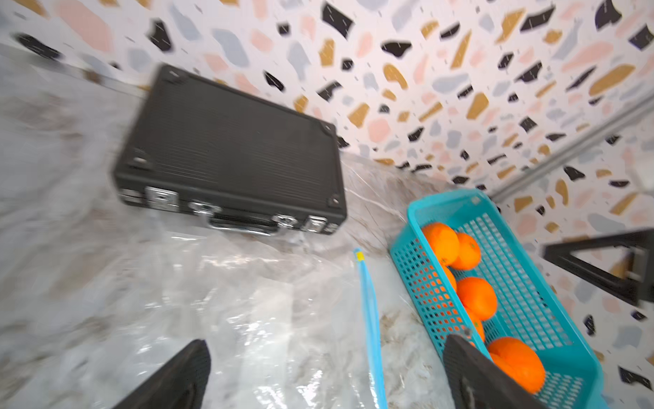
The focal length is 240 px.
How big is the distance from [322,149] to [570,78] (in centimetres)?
49.7

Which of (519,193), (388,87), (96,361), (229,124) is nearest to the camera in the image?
(96,361)

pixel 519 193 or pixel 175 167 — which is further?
pixel 519 193

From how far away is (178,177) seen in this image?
27.7 cm

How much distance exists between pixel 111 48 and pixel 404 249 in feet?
1.717

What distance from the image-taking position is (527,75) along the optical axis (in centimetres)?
45.5

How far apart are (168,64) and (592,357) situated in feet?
2.631

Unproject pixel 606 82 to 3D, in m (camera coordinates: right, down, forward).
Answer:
(0.547, -0.224, 0.476)

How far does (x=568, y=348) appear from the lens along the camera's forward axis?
0.403 metres

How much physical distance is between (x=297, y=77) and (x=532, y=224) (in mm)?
722

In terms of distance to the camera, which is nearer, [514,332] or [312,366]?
[312,366]

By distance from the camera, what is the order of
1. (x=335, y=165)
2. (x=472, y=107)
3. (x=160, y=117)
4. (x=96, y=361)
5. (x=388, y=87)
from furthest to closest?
(x=472, y=107) > (x=388, y=87) > (x=335, y=165) > (x=160, y=117) > (x=96, y=361)

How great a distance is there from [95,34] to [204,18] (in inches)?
5.80

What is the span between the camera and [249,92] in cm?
42.8

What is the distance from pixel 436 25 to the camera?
379 millimetres

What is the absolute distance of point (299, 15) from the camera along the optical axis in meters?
0.348

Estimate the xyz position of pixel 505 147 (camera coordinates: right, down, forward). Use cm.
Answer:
(44.7, -13.2, 60.0)

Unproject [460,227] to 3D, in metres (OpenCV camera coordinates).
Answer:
(0.300, 0.051, 0.530)

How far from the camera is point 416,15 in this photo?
1.202 feet

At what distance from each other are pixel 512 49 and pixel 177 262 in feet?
1.991

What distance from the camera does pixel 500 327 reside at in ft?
1.540

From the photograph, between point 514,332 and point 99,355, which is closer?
point 99,355

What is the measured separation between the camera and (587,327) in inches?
21.33
